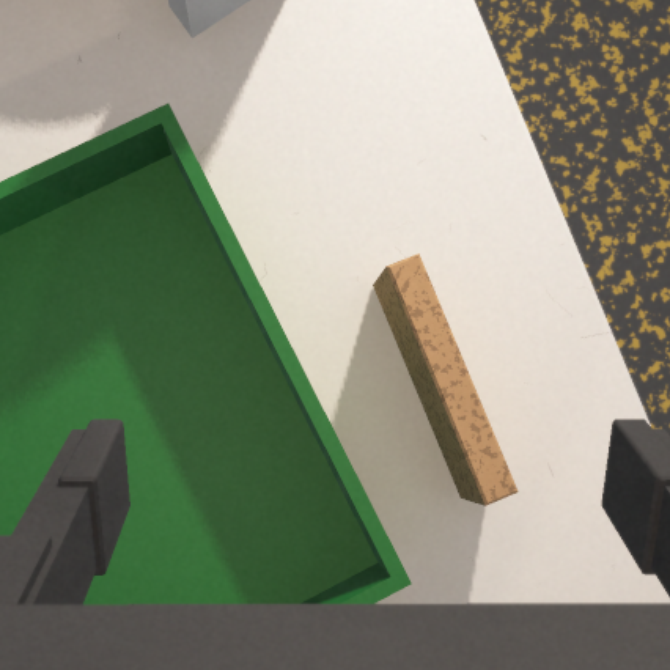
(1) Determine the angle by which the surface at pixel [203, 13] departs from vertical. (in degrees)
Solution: 0°
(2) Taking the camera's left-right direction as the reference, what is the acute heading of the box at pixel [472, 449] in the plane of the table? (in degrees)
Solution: 68°
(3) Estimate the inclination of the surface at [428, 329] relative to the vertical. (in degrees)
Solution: 90°
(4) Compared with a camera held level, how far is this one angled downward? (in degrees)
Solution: 82°
